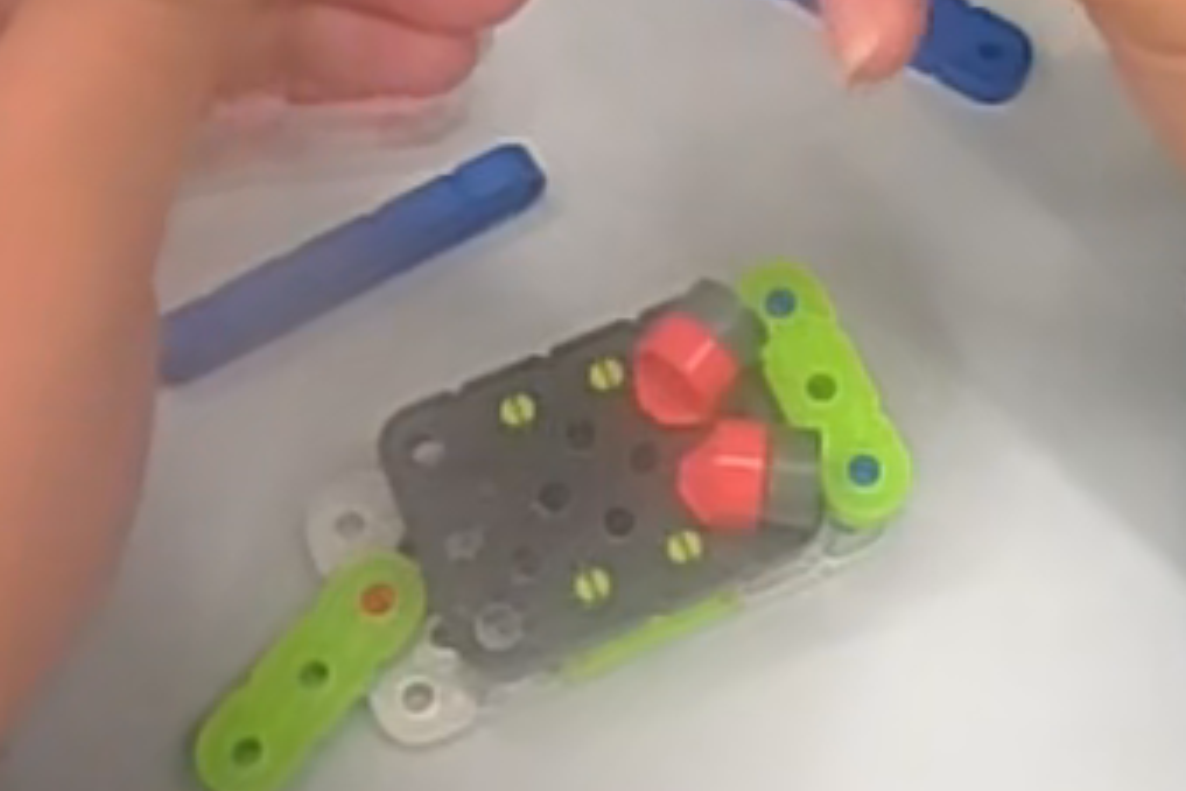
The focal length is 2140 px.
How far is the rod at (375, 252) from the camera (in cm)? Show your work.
Edge pixels: (157, 358), (540, 166)
Physical span ≈ 6.2 cm
Apparent span = √((540 − 157)² + (358 − 166)²) = 428 px
Depth = focal length × physical span / apparent span = 2140 × 6.2 / 428 = 31.0 cm
